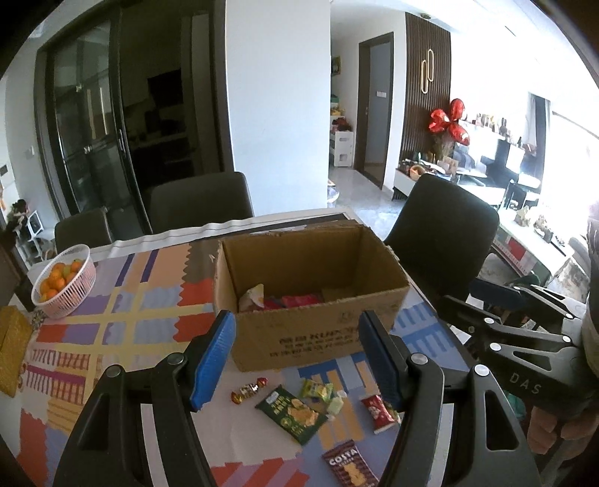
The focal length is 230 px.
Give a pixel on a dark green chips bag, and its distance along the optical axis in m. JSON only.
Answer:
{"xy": [292, 412], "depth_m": 0.256}

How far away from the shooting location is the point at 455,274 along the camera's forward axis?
24.75 inches

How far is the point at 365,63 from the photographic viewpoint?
2391 millimetres

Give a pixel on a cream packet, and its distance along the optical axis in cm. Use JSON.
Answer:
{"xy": [253, 296], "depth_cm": 36.9}

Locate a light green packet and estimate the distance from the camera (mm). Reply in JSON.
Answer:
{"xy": [318, 390], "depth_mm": 279}

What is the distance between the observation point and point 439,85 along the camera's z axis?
5.438 ft

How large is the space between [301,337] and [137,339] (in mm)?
326

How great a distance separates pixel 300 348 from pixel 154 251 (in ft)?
1.69

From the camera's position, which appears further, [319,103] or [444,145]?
[444,145]

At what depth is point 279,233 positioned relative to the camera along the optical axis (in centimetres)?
34.3

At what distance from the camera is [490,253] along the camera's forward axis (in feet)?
5.18

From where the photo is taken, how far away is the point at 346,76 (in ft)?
9.32

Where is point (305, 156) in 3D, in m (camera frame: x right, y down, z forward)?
(0.056, -0.611, 1.346)

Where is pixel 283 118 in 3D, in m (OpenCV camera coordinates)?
(-0.074, -0.790, 1.169)

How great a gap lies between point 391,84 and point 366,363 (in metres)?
2.83

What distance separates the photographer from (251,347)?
266mm

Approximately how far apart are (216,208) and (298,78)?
0.93 meters

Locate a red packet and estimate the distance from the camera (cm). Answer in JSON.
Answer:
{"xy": [378, 410], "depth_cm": 24.4}

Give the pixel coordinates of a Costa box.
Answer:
(348, 468)

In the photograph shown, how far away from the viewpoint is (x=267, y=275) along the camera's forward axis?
0.39 m

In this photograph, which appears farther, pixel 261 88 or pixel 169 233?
pixel 261 88

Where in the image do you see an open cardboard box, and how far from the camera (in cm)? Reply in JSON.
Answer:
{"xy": [374, 262], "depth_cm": 34.3}

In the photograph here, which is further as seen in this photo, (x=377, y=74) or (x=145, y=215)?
(x=377, y=74)
